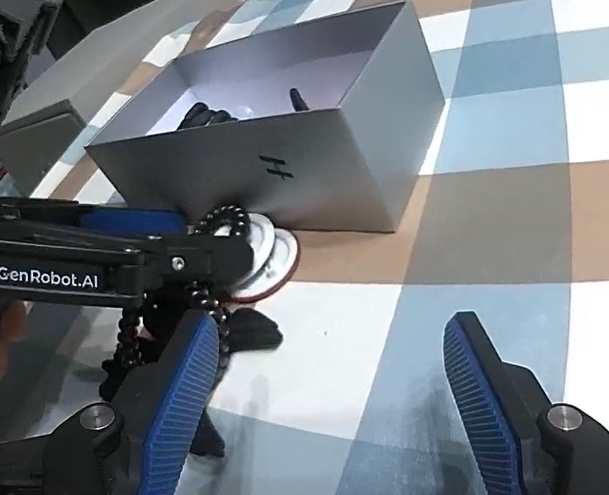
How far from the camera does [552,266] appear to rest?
0.155 metres

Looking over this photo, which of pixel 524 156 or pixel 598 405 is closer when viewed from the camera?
pixel 598 405

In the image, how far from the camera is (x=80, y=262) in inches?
5.66

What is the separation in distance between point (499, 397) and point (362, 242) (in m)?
0.127

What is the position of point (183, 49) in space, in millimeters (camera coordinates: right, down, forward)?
(-157, -247, 570)

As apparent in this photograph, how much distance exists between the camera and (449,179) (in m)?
0.208

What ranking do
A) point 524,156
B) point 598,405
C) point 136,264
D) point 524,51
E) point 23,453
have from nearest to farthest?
point 23,453, point 598,405, point 136,264, point 524,156, point 524,51

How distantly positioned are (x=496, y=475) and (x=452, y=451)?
0.058 meters

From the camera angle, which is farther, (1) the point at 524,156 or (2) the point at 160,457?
(1) the point at 524,156

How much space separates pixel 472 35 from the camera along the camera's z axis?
0.287 meters

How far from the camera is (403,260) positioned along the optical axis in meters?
0.189

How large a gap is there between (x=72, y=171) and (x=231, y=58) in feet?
0.793

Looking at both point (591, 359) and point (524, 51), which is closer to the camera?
point (591, 359)

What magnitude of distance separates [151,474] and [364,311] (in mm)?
119

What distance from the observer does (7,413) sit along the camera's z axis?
231 millimetres

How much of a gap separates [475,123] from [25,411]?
0.282 metres

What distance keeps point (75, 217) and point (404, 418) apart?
0.176 meters

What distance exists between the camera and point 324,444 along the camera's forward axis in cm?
15.0

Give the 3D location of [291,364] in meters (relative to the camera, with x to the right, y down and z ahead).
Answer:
(-0.005, 0.044, 0.179)

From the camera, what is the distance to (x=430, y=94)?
0.226 m

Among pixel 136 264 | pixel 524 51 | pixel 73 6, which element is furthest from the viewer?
pixel 73 6

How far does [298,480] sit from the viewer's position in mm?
145

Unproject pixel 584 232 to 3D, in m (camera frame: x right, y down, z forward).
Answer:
(0.101, -0.003, 0.156)
